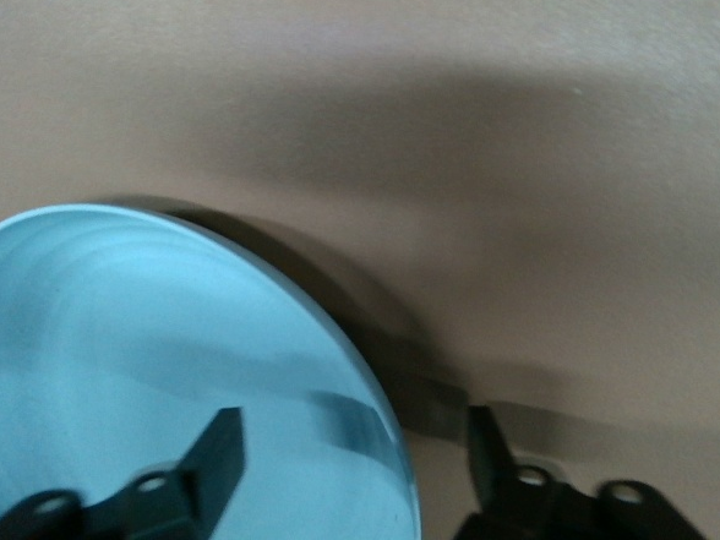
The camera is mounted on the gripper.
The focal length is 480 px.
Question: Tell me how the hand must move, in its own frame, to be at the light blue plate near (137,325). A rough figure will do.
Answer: left 9 centimeters, up 3 centimeters, forward 2 centimeters

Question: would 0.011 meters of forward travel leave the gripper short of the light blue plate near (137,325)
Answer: yes

